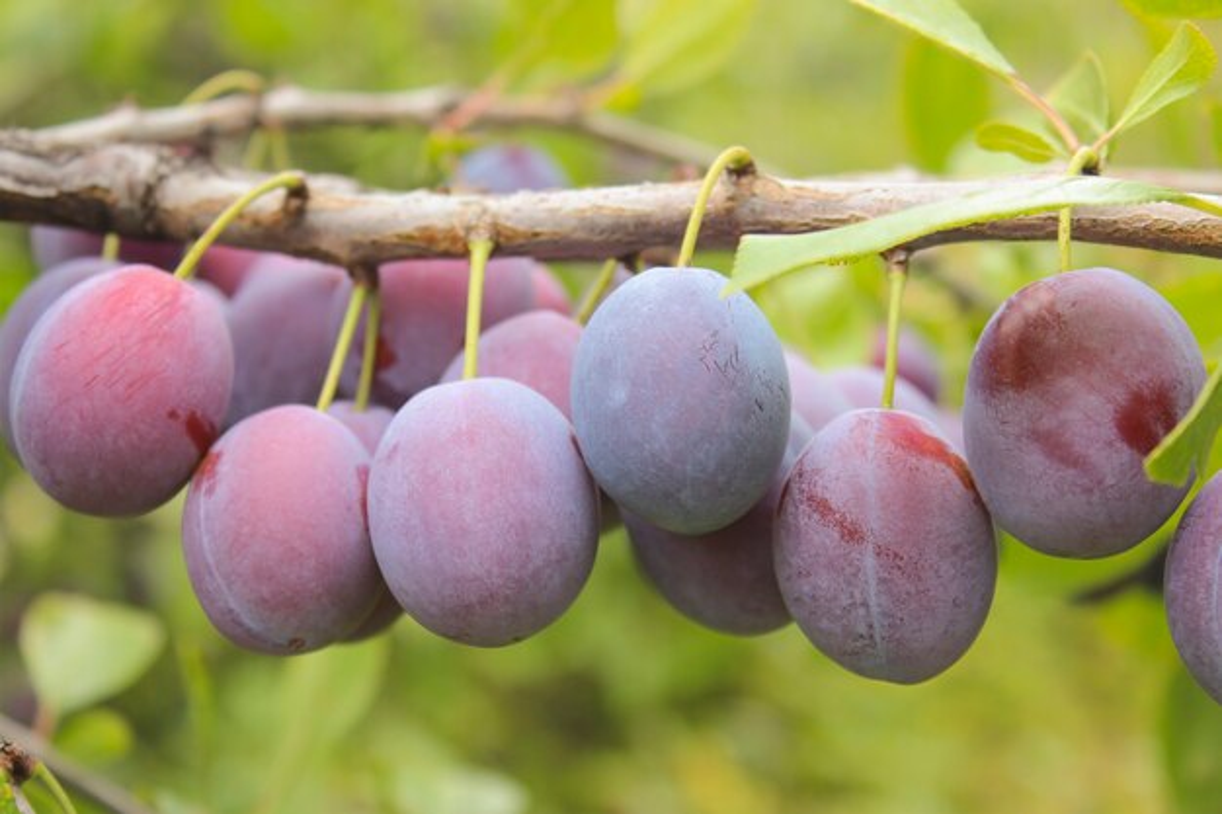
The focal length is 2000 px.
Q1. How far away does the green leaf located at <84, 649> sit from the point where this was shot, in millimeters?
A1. 511 mm

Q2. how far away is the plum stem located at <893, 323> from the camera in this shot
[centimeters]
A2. 33.8 cm

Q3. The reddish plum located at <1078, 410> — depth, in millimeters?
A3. 317 mm

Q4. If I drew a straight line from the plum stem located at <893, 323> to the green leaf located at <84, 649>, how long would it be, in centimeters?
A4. 26.2 cm

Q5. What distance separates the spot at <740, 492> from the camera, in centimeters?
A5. 32.5 cm

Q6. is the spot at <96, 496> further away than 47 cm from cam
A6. nope

